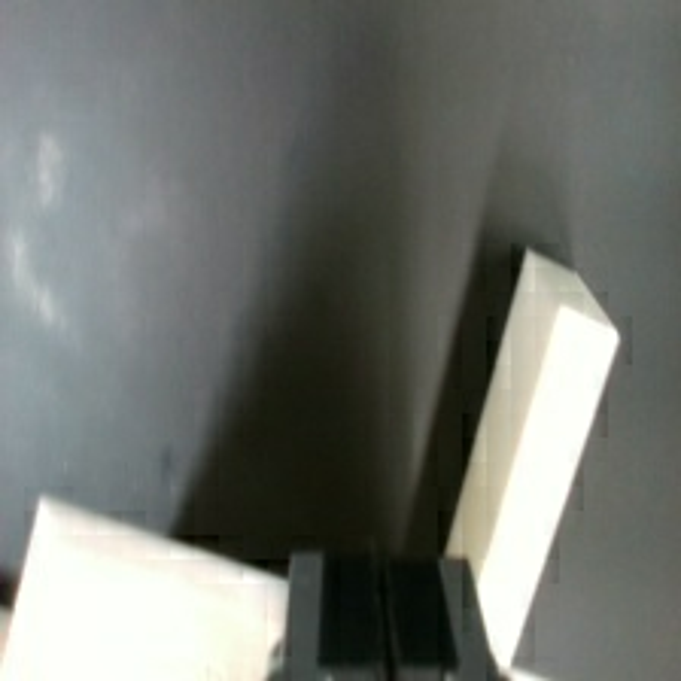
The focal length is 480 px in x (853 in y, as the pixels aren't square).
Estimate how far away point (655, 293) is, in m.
0.181
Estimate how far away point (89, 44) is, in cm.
15.6
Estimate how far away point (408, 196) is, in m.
0.171
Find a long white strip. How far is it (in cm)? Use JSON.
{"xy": [557, 354], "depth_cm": 15.3}
